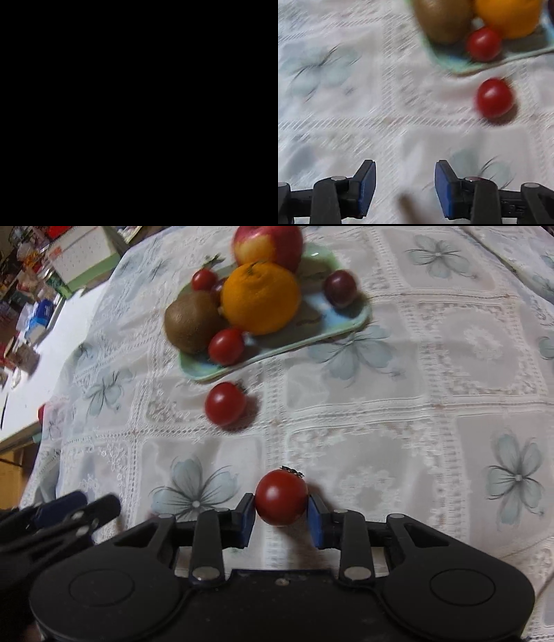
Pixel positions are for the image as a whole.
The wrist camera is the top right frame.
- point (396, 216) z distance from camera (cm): 19
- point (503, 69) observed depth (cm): 25
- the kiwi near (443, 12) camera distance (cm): 23
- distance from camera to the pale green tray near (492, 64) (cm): 25
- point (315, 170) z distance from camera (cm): 20
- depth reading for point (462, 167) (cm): 21
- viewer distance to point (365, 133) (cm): 22
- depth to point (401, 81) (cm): 24
